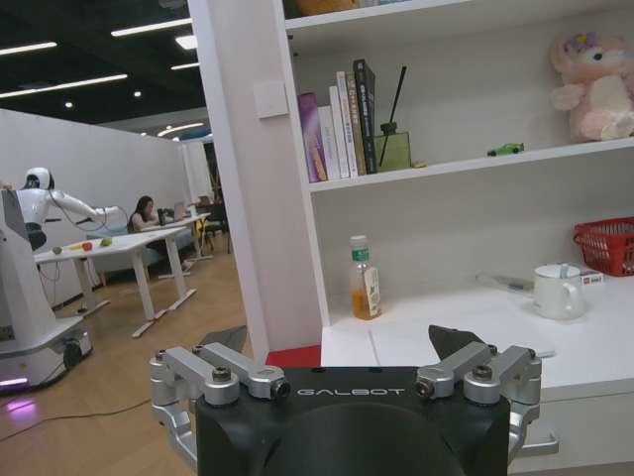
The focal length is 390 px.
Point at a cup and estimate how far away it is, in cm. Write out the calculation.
Position in the image: (560, 299)
Endpoints: (560, 265), (560, 318)
Size in pixels = 318 - 265 = 53 px
Actual size: about 11.4 cm
Depth = focal length * actual size / size in pixels = 390 * 11.4 / 53 = 83.9 cm
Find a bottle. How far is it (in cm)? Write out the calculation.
Position in the image: (364, 277)
Endpoints: (360, 235), (367, 319)
Size in pixels = sqrt((367 - 360)^2 + (319 - 235)^2) = 84 px
Actual size: about 20.6 cm
Depth = focal length * actual size / size in pixels = 390 * 20.6 / 84 = 95.6 cm
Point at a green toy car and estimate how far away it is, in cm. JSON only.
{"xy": [511, 148], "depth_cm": 92.8}
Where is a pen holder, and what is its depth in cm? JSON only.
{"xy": [397, 159], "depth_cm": 97.7}
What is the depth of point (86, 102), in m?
6.012
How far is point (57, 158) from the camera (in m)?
4.357
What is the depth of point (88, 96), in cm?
597.7
